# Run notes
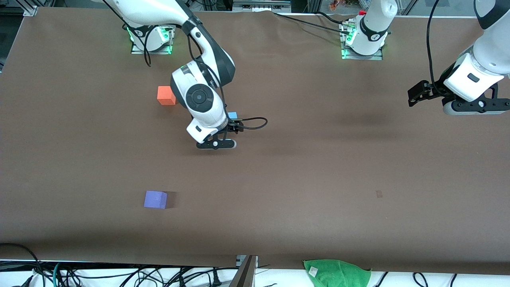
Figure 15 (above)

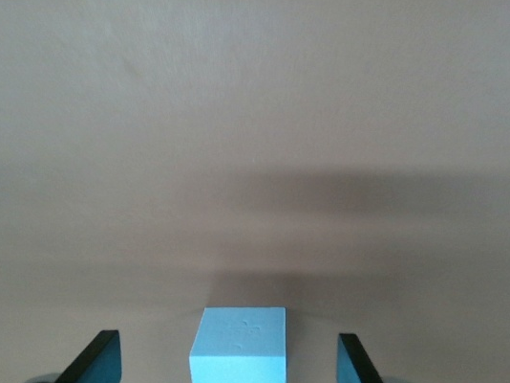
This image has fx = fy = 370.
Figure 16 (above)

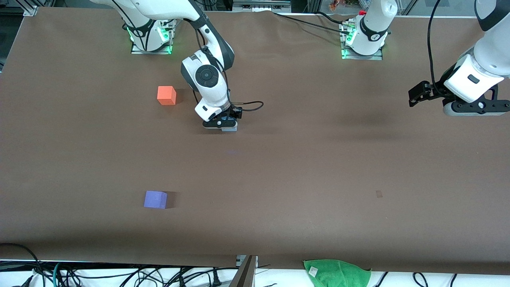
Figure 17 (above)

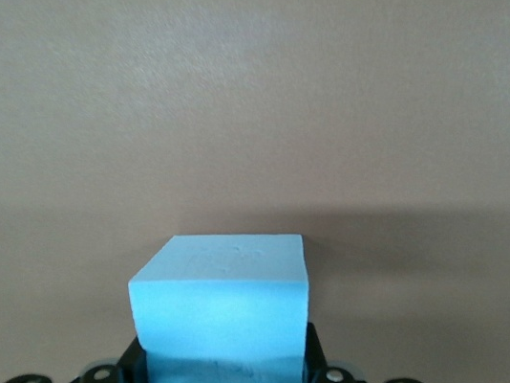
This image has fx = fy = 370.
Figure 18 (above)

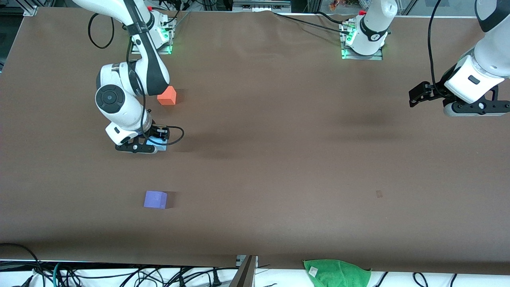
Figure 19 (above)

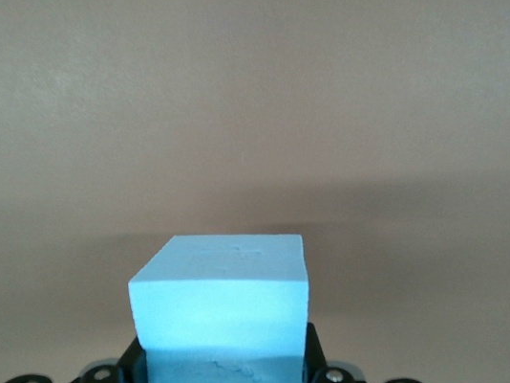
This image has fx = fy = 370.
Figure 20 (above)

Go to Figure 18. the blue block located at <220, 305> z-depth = 123 millimeters
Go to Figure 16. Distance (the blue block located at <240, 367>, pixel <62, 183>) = 174 millimeters
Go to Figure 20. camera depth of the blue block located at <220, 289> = 126 millimeters
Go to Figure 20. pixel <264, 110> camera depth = 259 millimeters
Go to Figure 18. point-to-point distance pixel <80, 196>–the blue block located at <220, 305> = 103 millimeters
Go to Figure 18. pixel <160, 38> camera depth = 172 millimeters
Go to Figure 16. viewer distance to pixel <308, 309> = 273 millimeters
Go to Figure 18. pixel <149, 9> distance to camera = 171 millimeters
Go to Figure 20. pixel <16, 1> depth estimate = 240 millimeters
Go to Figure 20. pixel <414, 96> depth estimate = 264 millimeters
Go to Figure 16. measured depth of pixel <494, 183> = 246 millimeters
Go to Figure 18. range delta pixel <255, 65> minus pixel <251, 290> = 48 millimeters
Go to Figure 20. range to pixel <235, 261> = 146 millimeters
